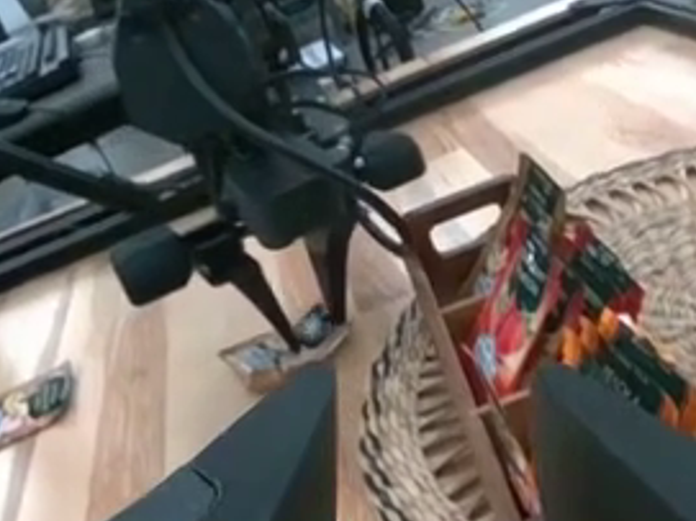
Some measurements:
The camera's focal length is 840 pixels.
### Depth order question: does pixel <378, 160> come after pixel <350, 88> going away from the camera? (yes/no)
No.

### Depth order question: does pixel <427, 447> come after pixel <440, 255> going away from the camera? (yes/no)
No.

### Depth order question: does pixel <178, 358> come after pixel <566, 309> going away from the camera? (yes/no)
Yes.

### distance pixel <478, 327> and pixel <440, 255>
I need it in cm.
Around 9.5 centimetres.

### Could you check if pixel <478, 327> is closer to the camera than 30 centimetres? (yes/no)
No.

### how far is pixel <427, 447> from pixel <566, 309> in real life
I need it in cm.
Around 11.0 centimetres.

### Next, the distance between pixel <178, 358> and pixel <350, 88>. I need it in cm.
Around 41.7 centimetres.

